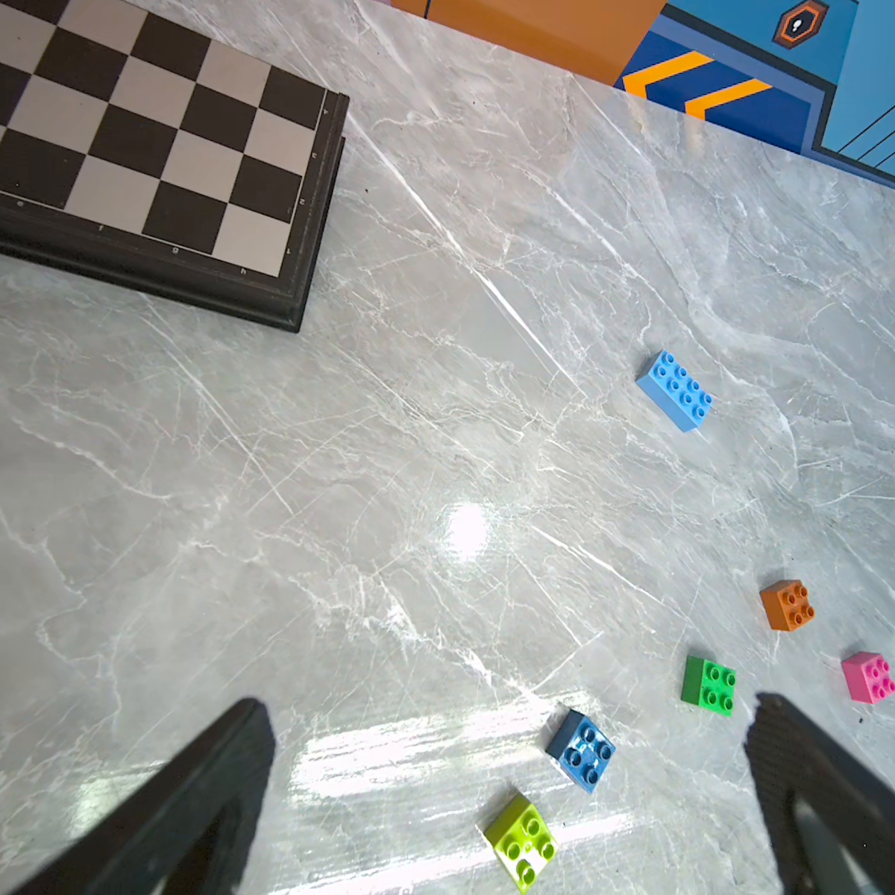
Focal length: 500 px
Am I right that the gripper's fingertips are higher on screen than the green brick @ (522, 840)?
Yes.

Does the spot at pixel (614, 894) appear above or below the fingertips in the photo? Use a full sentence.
In the photo, the spot at pixel (614, 894) is below the fingertips.

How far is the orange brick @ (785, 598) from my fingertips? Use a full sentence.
The Euclidean distance from the gripper fingertips to the orange brick @ (785, 598) is 408 millimetres.

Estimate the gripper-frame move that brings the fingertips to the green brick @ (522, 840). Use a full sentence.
To land the fingertips on the green brick @ (522, 840), translate the gripper 5 millimetres right, 251 millimetres down and 105 millimetres forward.

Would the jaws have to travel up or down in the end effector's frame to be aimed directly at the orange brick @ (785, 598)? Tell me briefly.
Shift down.

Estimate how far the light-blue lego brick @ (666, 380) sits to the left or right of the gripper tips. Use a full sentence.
I need to move sideways to line up with the light-blue lego brick @ (666, 380), and the move is 132 millimetres right.

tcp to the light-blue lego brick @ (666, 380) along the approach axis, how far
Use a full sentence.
The forward offset of the light-blue lego brick @ (666, 380) from the gripper's fingertips along the approach axis is 346 millimetres.

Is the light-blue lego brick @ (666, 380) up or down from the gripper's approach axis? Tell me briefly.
It's down.

